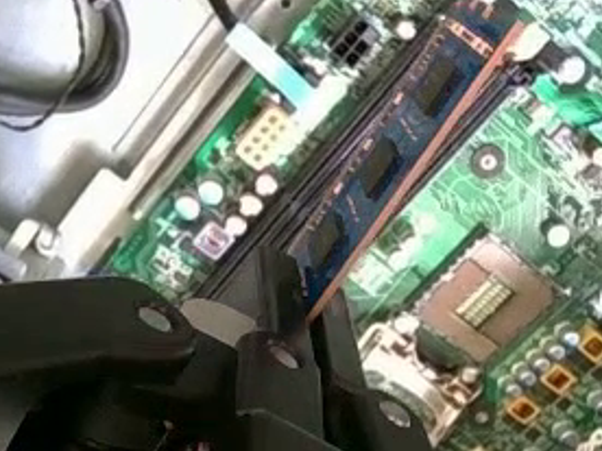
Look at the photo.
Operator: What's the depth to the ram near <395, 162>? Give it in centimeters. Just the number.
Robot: 14.5
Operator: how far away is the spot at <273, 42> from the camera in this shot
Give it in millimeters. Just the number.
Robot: 294
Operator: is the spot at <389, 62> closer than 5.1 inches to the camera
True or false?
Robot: False
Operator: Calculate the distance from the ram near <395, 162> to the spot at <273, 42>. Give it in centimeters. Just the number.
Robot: 15.9
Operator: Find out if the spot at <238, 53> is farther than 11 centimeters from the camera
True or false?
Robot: True
